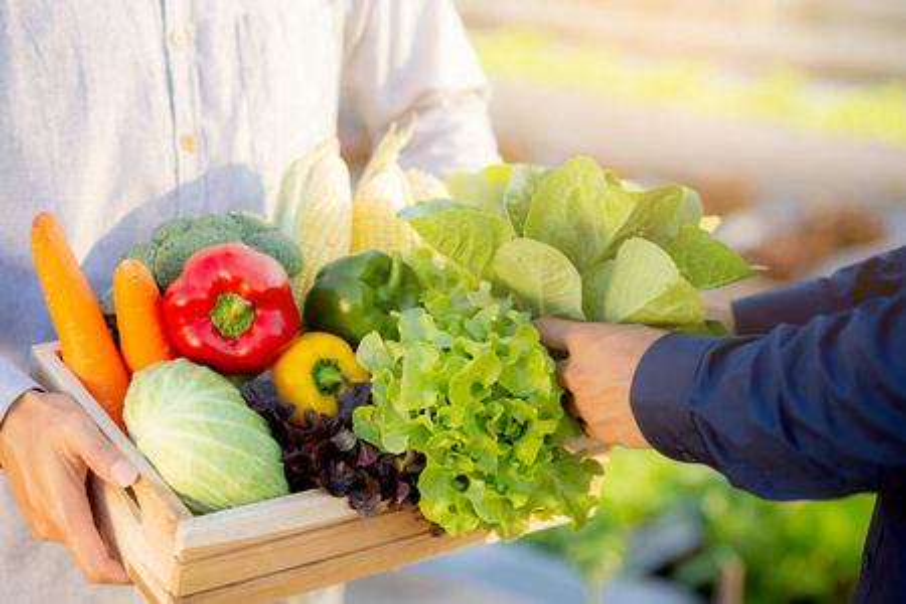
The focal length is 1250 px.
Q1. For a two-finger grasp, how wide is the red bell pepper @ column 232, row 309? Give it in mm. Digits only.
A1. 87

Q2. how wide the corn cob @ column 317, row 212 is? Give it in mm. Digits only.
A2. 61

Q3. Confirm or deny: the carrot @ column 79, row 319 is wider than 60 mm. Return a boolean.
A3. false

